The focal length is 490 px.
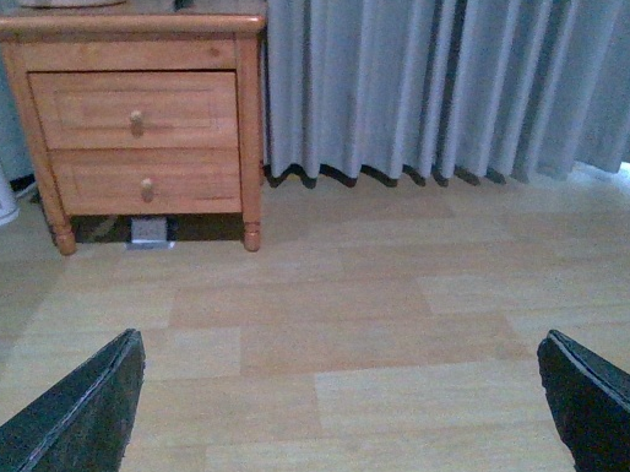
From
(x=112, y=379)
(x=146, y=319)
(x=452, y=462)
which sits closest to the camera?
(x=112, y=379)

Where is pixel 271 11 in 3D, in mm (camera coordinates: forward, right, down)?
(1101, -99, -509)

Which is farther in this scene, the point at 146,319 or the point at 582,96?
the point at 582,96

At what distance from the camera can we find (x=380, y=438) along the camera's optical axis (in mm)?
737

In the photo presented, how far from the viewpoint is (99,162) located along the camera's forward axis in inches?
39.55

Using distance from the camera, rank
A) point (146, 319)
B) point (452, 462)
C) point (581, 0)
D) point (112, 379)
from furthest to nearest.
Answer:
point (581, 0), point (146, 319), point (452, 462), point (112, 379)

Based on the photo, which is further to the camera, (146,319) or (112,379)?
(146,319)

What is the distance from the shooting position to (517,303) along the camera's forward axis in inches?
40.34

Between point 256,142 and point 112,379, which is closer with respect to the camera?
point 112,379

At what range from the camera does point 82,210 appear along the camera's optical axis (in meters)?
1.050

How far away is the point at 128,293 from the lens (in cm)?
100.6

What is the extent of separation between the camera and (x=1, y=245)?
1137 millimetres

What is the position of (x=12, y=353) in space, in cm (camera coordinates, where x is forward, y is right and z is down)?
(84.9, -54.2, 21.1)

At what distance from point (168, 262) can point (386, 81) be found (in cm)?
71.0

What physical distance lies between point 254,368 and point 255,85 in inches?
20.97

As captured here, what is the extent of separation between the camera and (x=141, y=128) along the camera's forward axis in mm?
954

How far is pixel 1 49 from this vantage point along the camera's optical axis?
2.837ft

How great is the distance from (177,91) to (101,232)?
1.536 ft

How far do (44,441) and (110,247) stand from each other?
3.837 feet

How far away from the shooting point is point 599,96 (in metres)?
1.329

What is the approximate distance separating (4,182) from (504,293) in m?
1.242

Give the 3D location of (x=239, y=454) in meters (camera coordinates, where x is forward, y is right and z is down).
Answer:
(0.699, -0.109, 0.316)

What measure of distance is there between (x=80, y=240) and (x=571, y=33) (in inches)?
50.89
